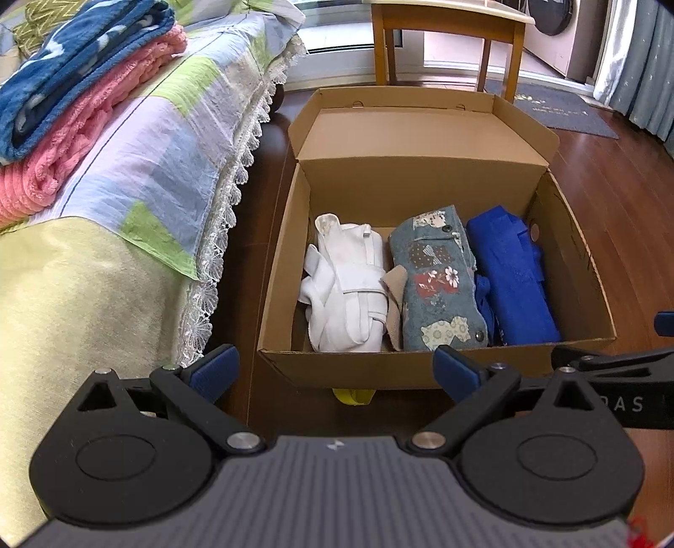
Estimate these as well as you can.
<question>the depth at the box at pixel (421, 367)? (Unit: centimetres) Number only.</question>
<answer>22.9</answer>
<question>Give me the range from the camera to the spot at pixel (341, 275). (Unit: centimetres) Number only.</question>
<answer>29.7</answer>
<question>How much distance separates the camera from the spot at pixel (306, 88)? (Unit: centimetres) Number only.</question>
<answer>98.3</answer>
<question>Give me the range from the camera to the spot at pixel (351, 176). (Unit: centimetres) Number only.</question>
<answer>32.5</answer>
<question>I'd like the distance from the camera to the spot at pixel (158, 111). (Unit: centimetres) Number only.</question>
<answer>28.2</answer>
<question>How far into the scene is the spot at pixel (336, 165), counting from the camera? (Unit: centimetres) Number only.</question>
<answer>31.6</answer>
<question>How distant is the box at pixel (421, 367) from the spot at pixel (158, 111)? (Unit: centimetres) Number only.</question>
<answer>37.8</answer>
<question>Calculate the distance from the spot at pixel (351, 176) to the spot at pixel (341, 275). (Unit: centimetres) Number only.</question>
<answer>11.0</answer>
